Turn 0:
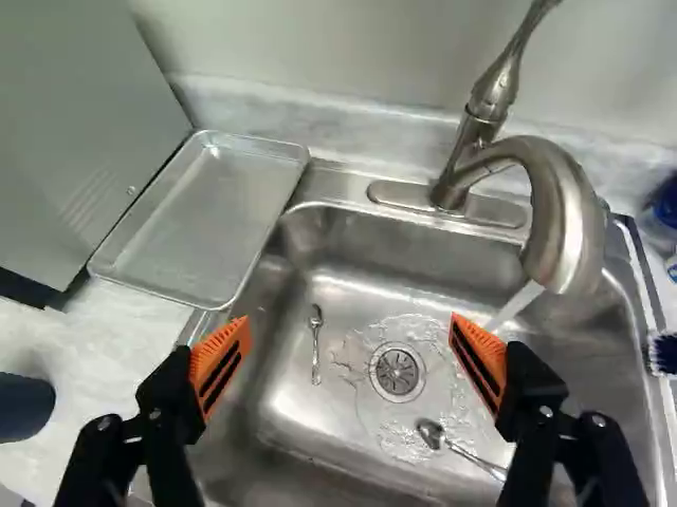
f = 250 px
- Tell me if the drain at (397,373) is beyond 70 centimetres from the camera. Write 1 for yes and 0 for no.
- 0
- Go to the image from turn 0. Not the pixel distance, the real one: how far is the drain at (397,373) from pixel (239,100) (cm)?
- Approx. 58.8 centimetres.
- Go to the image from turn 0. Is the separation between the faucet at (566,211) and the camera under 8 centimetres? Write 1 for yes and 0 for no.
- 0
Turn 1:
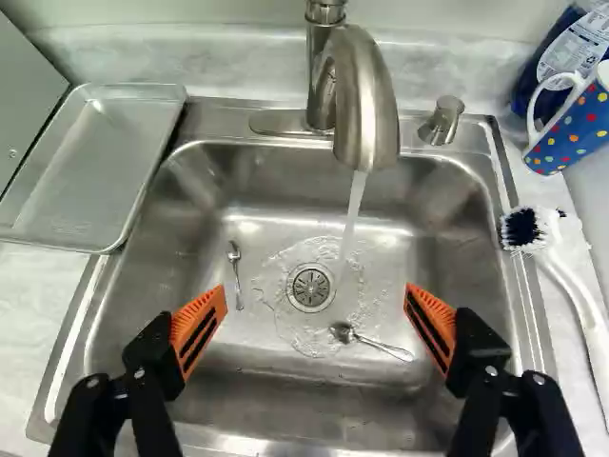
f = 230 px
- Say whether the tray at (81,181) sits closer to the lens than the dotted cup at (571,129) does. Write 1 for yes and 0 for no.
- 0
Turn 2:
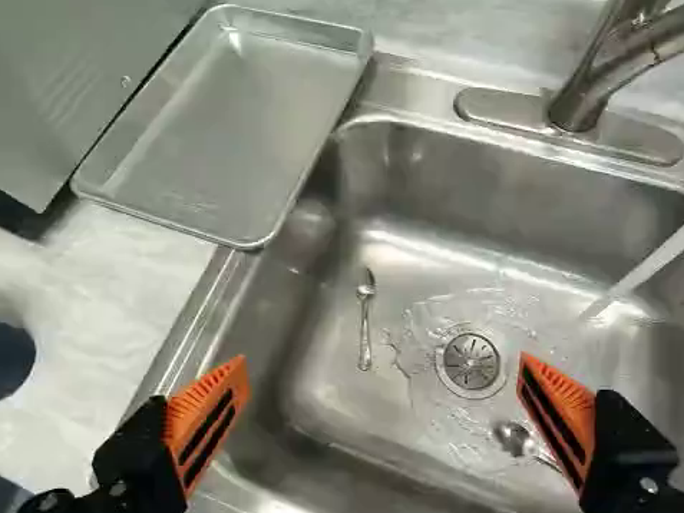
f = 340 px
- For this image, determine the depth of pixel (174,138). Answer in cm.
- Approx. 43.5 centimetres.
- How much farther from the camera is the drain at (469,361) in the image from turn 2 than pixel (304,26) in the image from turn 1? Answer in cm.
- 12.9 centimetres.
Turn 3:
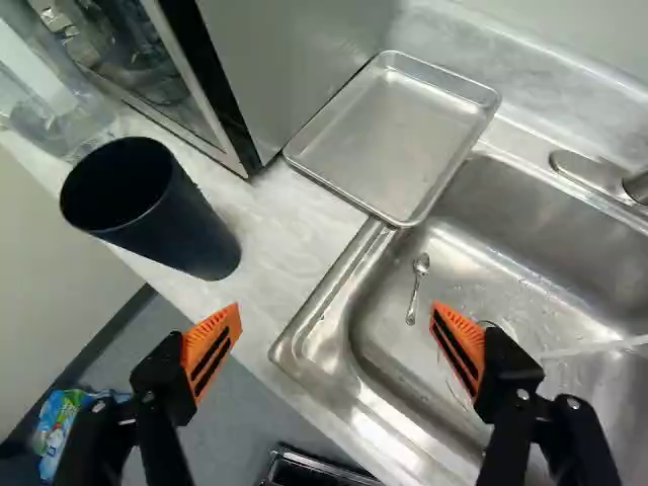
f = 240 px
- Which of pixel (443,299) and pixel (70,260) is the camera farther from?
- Pixel (70,260).
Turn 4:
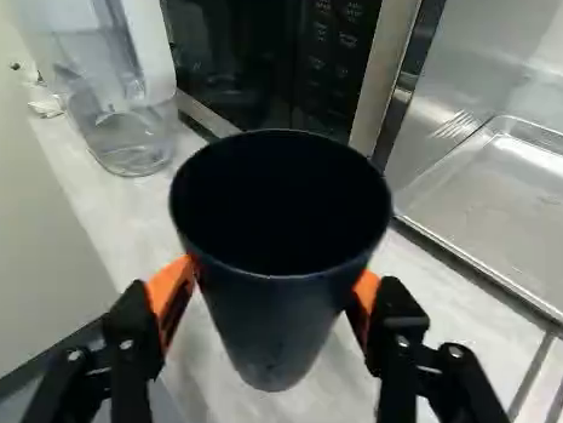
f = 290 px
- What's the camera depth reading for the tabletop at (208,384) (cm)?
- Approx. 21.3 centimetres.
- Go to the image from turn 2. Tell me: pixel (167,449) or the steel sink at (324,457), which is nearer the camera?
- Pixel (167,449).
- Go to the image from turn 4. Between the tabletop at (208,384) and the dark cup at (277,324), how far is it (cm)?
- Approx. 14.3 centimetres.
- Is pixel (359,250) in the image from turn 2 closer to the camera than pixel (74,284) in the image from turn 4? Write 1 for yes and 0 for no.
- 1
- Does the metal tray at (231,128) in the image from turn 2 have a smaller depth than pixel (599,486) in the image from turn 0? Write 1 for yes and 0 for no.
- 0
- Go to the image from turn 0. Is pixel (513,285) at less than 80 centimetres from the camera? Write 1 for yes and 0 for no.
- 1
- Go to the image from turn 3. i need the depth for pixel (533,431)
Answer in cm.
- Approx. 9.0 centimetres.
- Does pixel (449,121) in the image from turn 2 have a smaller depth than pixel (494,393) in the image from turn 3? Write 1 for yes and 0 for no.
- 0
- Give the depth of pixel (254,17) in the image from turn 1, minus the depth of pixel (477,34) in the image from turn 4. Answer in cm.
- 13.3 centimetres.
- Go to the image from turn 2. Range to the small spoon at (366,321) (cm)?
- Approx. 52.9 centimetres.
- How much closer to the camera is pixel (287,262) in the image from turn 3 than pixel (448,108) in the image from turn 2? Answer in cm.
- 7.6 centimetres.
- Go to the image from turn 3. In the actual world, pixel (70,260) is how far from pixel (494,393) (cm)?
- Approx. 115.8 centimetres.
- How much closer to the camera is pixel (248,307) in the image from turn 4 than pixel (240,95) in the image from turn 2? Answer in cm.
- 35.1 centimetres.
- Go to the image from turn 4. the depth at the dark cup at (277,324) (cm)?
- Approx. 11.2 centimetres.
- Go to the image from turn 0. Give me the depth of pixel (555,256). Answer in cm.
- Approx. 17.2 centimetres.
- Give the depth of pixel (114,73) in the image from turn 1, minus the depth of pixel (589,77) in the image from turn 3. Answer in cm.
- 7.1 centimetres.
